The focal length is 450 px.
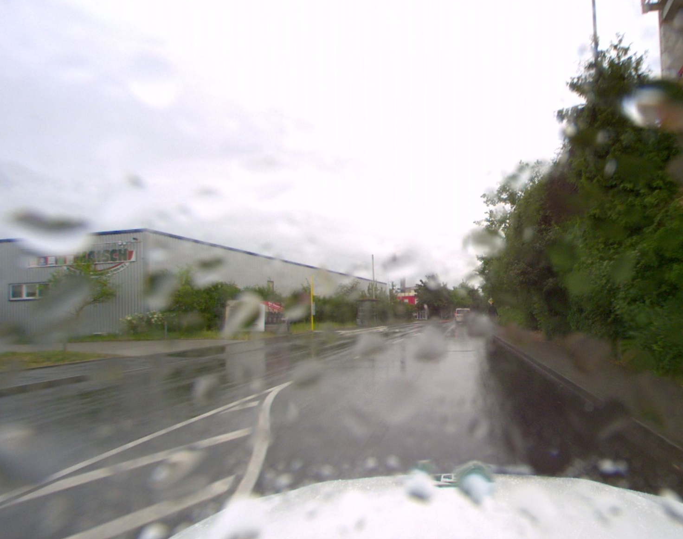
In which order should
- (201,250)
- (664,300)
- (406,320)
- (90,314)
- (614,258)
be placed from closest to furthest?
(664,300) < (614,258) < (90,314) < (201,250) < (406,320)

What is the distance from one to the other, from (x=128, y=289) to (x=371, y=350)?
18094mm

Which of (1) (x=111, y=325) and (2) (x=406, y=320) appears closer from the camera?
(1) (x=111, y=325)

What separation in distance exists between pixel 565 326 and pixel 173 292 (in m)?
18.9

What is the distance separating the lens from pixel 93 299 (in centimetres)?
2848

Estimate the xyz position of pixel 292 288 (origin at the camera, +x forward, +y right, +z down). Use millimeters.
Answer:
(42835, -3891, 1809)

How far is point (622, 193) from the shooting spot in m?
9.62

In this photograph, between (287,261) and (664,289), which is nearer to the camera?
(664,289)

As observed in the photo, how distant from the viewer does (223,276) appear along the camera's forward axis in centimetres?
3456

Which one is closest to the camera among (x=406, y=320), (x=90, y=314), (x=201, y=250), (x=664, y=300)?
(x=664, y=300)

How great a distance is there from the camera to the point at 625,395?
5908 mm

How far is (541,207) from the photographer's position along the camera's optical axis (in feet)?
56.6

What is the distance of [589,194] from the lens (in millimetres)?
10445

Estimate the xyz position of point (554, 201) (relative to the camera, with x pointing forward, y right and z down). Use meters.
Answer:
(16.33, 8.27, -2.65)

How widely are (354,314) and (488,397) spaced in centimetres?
3723

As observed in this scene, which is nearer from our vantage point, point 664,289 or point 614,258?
point 664,289

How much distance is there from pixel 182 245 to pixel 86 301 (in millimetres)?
6043

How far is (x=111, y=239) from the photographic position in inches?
1166

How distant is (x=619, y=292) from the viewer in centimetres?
830

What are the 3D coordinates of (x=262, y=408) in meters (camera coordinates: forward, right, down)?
(6.96, -1.08, 2.04)

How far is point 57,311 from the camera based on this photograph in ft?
101

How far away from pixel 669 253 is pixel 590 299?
231 cm

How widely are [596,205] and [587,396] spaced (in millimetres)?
5339
